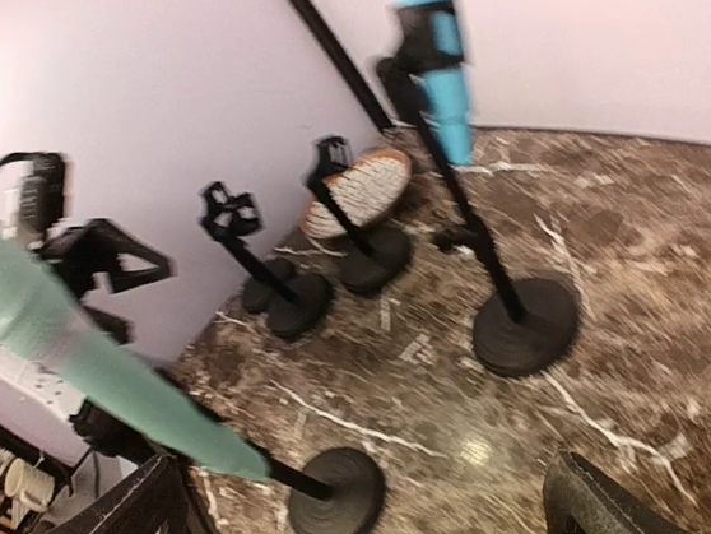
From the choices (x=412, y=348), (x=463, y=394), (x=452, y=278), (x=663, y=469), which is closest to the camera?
(x=663, y=469)

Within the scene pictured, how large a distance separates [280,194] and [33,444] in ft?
2.366

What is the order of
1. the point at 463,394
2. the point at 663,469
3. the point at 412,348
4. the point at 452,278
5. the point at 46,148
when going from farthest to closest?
the point at 46,148, the point at 452,278, the point at 412,348, the point at 463,394, the point at 663,469

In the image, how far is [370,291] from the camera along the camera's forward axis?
22.53 inches

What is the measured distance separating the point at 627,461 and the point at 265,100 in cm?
79.9

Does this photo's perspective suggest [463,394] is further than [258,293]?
No

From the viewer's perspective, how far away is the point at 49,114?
0.570 metres

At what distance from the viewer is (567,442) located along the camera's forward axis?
1.018 ft

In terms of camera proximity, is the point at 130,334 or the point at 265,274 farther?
the point at 265,274

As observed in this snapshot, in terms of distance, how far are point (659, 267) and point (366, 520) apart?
1.206 ft

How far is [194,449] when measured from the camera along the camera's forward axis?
0.244 metres

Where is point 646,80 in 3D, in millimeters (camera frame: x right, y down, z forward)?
(364, -233, 429)

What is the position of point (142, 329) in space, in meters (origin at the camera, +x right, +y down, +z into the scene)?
(-0.398, 0.116, 0.744)

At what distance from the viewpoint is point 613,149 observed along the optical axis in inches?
19.26

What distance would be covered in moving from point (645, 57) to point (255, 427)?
2.206ft

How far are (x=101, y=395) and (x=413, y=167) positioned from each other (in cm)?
62.4

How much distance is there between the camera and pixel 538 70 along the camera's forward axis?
1.801 ft

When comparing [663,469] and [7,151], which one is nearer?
[663,469]

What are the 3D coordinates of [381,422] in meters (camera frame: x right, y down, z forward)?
(0.026, 0.160, 0.430)

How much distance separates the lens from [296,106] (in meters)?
0.828

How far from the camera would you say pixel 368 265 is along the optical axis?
1.934 feet

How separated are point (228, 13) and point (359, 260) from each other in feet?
1.747

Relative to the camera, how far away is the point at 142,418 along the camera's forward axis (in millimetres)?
220
